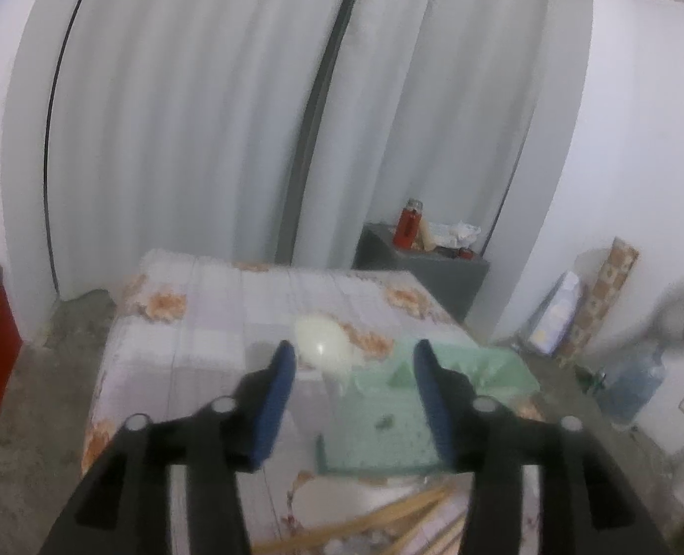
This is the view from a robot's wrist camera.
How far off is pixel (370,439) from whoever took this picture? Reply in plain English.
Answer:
The range from the camera to pixel (370,439) is 22.8 centimeters.
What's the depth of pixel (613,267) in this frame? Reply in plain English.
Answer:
The z-distance from the camera to pixel (613,267) is 114.0 centimeters.
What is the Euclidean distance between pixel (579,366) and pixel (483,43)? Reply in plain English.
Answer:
The estimated distance from pixel (483,43) to pixel (579,366) is 182.6 centimeters.
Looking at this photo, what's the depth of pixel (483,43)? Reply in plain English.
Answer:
Pixel (483,43) has a depth from the camera of 98.2 centimeters.
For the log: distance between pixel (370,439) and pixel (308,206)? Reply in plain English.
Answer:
Pixel (370,439) and pixel (308,206) sit about 85.9 centimeters from each other.
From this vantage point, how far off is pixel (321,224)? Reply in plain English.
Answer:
By my estimate, pixel (321,224) is 101.5 centimeters from the camera.
